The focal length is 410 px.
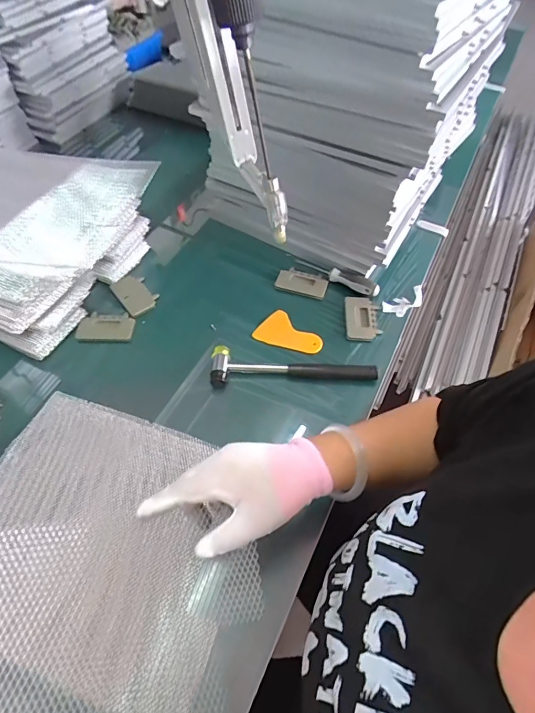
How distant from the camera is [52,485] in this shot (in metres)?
0.504

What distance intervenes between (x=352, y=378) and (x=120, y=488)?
0.346 m

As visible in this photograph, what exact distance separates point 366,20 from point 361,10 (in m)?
0.010

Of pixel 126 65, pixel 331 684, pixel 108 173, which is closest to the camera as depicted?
pixel 331 684

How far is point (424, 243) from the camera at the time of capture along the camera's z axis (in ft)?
2.701

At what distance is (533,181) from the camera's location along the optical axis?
1.154 m

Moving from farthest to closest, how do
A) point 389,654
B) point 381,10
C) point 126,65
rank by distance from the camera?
point 126,65, point 381,10, point 389,654

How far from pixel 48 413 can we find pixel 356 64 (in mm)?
575

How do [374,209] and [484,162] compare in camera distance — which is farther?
[484,162]

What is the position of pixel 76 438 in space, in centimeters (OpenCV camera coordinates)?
(-24.9, 10.6, 53.8)

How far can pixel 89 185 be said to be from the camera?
68.7 cm

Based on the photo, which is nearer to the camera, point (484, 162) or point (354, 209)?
point (354, 209)

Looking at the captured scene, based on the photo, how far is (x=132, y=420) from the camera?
1.771 ft

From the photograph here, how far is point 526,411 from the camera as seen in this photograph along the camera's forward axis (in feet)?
0.919

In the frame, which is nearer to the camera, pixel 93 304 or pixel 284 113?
pixel 284 113

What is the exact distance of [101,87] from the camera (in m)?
0.995

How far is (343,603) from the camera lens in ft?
1.026

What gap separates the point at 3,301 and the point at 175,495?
0.400 meters

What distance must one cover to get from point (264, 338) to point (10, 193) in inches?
19.94

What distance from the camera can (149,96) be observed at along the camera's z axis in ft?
3.321

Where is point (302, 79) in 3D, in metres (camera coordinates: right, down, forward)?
(0.042, -0.331, 0.494)

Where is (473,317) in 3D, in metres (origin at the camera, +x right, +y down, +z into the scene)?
(0.472, -0.089, 0.942)

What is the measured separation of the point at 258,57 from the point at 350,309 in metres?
0.362
